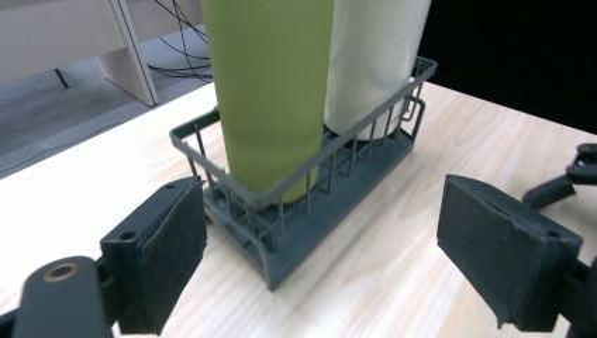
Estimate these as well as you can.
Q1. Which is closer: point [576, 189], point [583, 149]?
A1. point [583, 149]

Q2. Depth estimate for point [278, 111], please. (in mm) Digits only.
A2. 172

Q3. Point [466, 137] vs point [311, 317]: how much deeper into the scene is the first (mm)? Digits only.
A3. 161

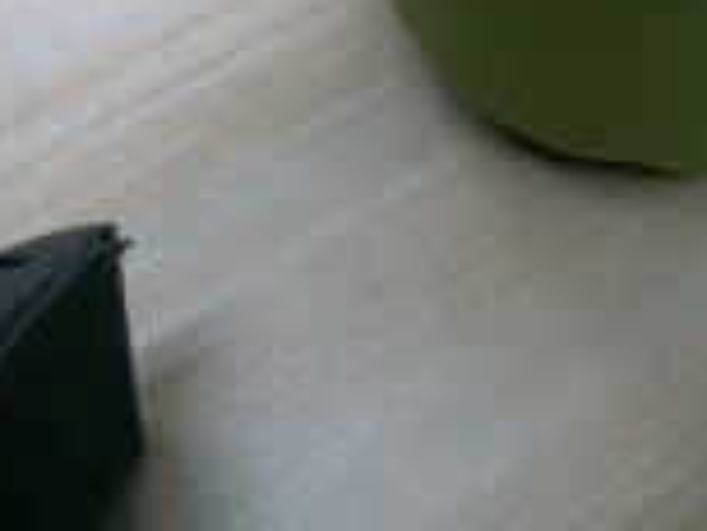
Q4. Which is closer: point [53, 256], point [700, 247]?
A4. point [53, 256]

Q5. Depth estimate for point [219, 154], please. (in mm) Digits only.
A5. 120

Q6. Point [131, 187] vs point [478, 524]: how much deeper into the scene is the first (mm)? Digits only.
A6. 20

